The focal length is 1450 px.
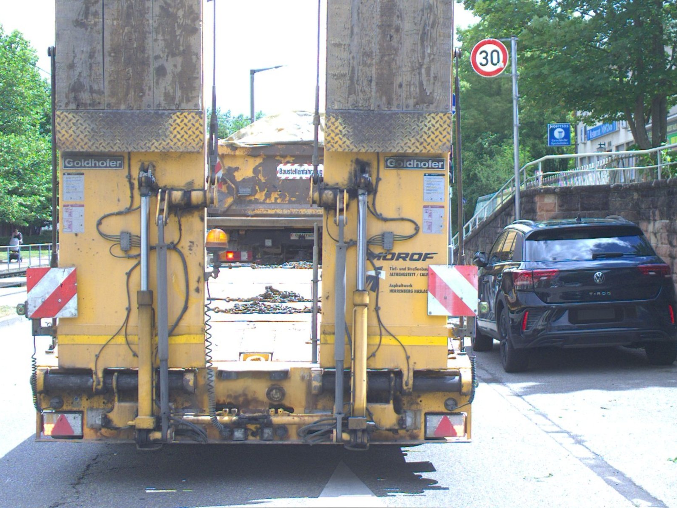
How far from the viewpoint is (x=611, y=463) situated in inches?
369

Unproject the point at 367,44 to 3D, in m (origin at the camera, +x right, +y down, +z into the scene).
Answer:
(0.16, -1.17, 8.11)

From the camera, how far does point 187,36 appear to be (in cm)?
807

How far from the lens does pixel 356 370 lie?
8.22 metres

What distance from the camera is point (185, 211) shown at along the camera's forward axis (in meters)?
8.18

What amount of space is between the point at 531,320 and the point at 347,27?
6822 mm

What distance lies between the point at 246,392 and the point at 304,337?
82 cm

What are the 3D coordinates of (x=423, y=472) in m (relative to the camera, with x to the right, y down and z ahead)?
(0.53, 1.34, 8.99)

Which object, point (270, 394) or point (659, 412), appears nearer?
point (270, 394)

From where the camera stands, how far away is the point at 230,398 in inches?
335

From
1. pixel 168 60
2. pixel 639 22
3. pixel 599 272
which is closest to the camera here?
pixel 168 60

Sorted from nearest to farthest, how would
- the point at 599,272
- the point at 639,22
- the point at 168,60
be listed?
the point at 168,60 < the point at 599,272 < the point at 639,22

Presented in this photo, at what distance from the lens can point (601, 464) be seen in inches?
366

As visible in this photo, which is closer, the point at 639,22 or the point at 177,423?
the point at 177,423

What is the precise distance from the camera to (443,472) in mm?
9052

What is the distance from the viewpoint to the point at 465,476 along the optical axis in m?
8.80

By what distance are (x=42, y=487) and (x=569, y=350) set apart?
7.48 m

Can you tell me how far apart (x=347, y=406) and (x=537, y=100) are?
18718mm

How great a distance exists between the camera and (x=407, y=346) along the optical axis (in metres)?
8.22

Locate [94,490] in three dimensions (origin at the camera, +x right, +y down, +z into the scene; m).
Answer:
(-1.42, 1.37, 8.43)

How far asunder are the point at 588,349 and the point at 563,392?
4.23 ft

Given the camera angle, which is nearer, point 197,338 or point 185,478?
point 197,338

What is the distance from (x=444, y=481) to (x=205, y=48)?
2.89 m
